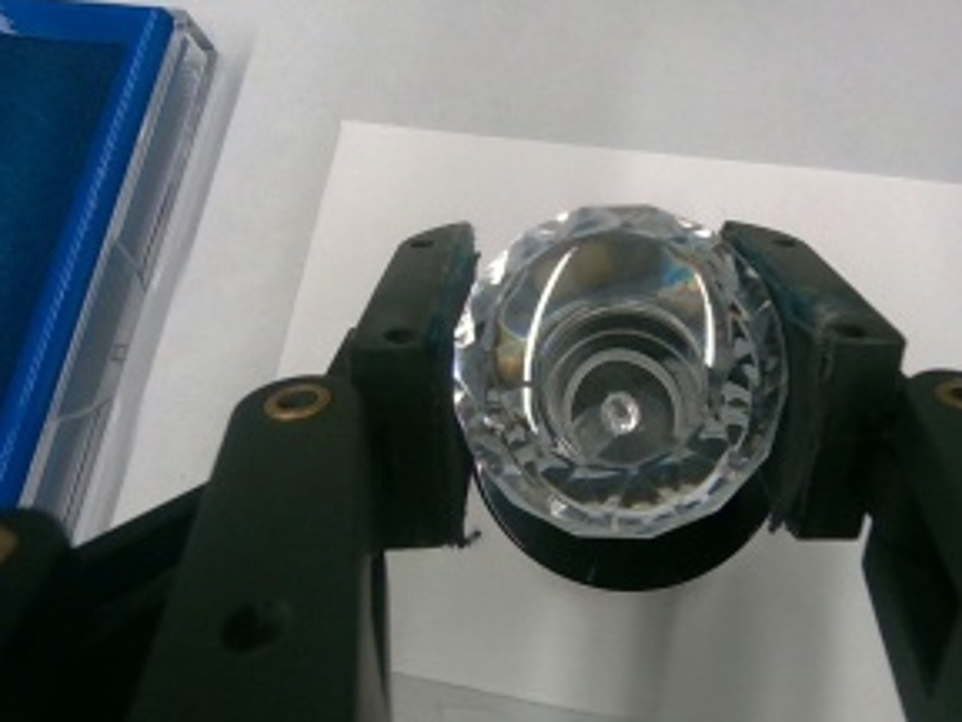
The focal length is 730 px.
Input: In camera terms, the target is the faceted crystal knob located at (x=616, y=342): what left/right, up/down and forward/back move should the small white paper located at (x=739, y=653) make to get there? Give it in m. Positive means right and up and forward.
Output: (-0.023, 0.053, -0.031)
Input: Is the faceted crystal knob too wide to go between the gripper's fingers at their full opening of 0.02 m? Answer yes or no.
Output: Yes
